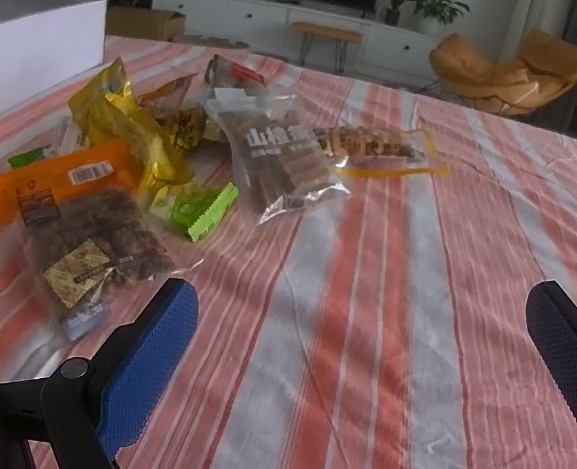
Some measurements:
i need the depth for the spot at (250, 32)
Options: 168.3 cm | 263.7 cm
263.7 cm
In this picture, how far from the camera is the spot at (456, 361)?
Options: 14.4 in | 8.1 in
8.1 in
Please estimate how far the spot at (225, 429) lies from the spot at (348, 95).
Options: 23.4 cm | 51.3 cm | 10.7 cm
51.3 cm
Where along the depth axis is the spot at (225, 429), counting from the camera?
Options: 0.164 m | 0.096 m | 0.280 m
0.164 m
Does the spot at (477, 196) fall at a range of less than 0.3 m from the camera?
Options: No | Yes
No
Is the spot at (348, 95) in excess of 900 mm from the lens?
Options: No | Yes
No
